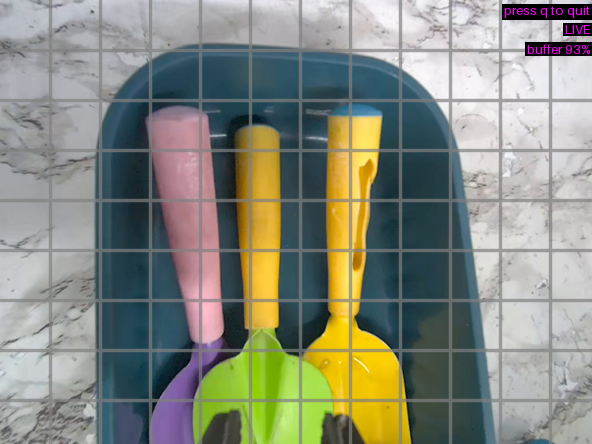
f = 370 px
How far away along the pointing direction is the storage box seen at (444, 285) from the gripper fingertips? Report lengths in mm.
92mm
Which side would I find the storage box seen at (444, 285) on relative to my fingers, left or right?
Right
